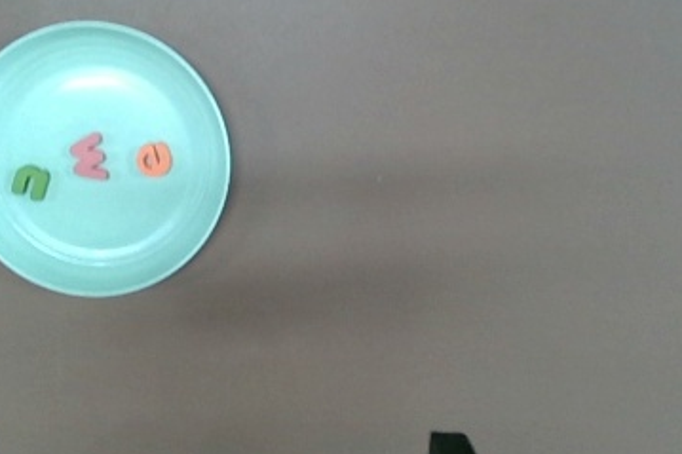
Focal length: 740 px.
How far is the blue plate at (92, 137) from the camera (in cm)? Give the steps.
True size ≈ 19.9 cm
Opposite edges: (91, 21), (91, 295)
Apparent size = 295 − 21 = 274 px
Distance = focal length × true size ÷ apparent size = 740 × 19.9 ÷ 274 = 53.7 cm
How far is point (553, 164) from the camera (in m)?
0.56
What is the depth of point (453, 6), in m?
0.54
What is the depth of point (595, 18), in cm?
54.2
